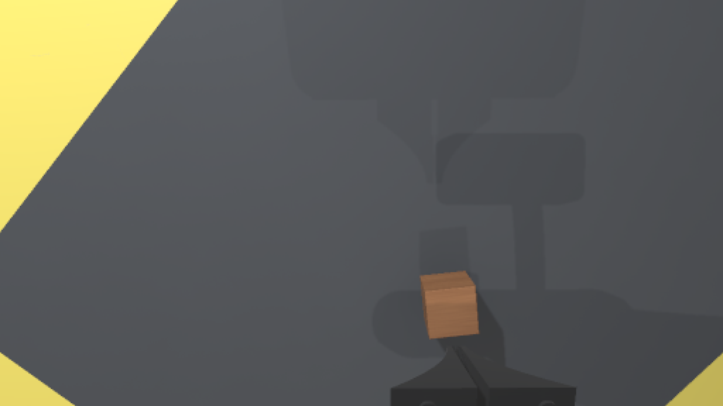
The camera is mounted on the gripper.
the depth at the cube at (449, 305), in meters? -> 0.194 meters.
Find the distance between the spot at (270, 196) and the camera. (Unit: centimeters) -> 22.0 centimeters.
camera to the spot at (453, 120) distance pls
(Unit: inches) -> 8.2 inches.
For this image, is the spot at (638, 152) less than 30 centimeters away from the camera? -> Yes.
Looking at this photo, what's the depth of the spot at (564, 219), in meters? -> 0.211 meters.
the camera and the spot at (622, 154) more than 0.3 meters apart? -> No.
